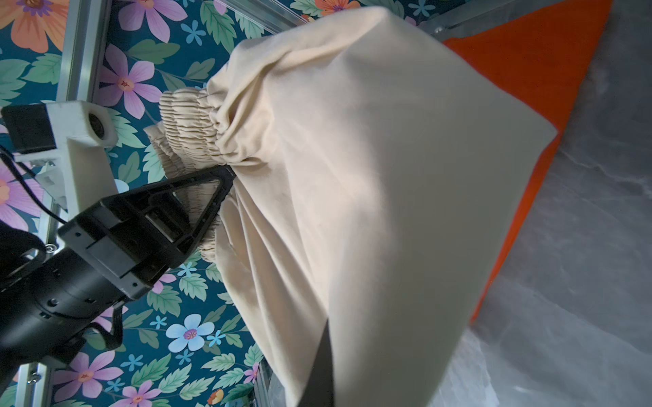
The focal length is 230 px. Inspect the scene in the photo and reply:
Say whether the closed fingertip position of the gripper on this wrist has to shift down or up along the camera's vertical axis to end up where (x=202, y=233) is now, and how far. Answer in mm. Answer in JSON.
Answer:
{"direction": "up", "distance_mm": 21}

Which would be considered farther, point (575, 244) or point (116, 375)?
point (116, 375)

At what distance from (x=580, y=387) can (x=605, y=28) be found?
229 millimetres

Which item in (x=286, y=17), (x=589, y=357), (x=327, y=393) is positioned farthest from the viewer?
(x=286, y=17)

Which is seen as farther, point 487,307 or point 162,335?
point 162,335

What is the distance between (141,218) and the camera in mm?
171

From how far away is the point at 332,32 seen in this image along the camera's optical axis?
11.2cm

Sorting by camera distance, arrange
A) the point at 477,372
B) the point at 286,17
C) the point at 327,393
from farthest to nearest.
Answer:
the point at 286,17, the point at 477,372, the point at 327,393

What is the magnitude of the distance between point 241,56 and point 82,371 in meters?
0.636

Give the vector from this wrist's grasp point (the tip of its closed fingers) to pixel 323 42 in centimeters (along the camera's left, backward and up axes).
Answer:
(0.8, -2.1, 12.4)

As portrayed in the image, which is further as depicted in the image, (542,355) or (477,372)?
(477,372)

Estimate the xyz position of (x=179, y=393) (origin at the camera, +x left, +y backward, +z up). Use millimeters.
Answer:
(370, -517, -421)

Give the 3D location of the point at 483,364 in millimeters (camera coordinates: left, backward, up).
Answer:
(-115, -186, -129)

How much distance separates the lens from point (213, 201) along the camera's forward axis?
0.197 m

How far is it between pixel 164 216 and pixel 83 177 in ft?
0.185

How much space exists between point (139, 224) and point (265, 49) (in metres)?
0.153

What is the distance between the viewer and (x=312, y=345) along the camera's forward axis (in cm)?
12.2

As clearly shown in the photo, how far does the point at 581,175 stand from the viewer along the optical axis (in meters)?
0.157

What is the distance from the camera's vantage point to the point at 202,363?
52.9 centimetres

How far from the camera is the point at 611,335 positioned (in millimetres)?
135

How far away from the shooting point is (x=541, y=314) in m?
0.162

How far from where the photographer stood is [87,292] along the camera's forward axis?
0.540 ft

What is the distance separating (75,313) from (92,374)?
0.449 metres

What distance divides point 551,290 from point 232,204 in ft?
0.806

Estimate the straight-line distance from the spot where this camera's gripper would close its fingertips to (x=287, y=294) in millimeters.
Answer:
49

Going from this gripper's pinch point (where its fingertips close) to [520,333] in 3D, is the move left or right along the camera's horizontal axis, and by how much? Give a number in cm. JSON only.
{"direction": "right", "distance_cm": 13.5}

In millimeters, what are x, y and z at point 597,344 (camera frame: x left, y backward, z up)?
(-157, -139, -86)
